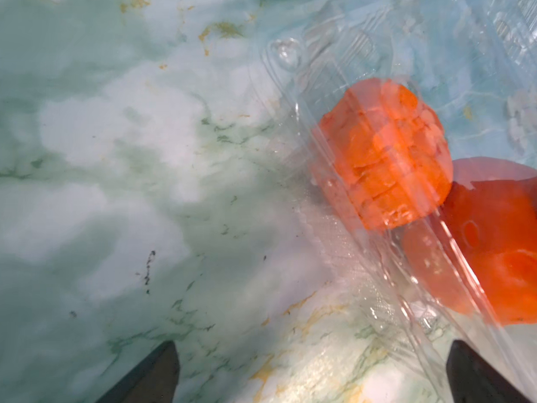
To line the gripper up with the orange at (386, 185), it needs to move 0.032m right.
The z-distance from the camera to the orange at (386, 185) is 0.117m.
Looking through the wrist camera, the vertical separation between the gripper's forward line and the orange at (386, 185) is 0.037m up.
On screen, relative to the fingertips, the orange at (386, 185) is higher.
